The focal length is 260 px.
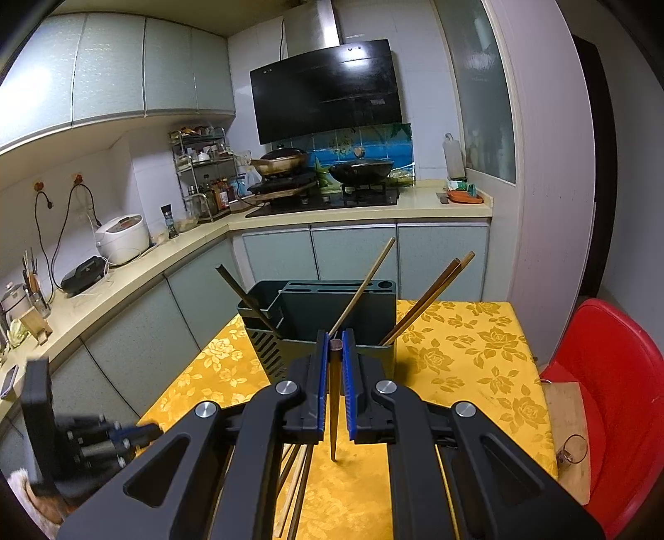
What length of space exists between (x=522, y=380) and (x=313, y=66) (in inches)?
62.29

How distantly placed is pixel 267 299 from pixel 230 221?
0.968 meters

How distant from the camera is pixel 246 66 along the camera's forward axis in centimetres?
122.8

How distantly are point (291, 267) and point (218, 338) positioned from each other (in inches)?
27.07

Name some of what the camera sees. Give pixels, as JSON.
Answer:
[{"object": "dark chopstick", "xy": [333, 407]}]

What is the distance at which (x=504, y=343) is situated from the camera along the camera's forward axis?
1.266ft

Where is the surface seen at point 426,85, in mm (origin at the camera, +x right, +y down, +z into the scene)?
(537, -1069, 1067)

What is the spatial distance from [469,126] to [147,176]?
1705mm

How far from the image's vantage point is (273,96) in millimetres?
1199

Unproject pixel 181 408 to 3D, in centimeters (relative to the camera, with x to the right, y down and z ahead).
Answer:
(-27.0, 23.9, 35.4)

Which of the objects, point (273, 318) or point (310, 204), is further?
point (310, 204)

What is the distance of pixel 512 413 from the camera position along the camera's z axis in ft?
0.854

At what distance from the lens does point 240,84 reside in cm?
130.6

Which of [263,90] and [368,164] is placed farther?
[263,90]

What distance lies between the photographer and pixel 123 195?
0.942 metres

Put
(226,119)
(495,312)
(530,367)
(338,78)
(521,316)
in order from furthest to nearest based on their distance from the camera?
(226,119) → (338,78) → (521,316) → (495,312) → (530,367)

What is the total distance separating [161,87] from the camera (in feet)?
2.651

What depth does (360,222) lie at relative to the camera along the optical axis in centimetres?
101.2
